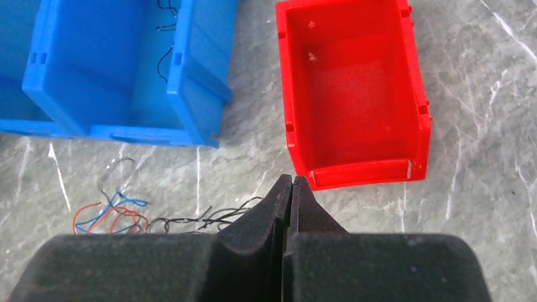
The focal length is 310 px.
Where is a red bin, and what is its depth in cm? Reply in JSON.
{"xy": [357, 119], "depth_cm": 33.5}
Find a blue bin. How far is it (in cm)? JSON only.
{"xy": [108, 38], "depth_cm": 35.2}
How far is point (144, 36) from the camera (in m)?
0.40
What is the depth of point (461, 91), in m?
0.33
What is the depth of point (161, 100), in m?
0.38
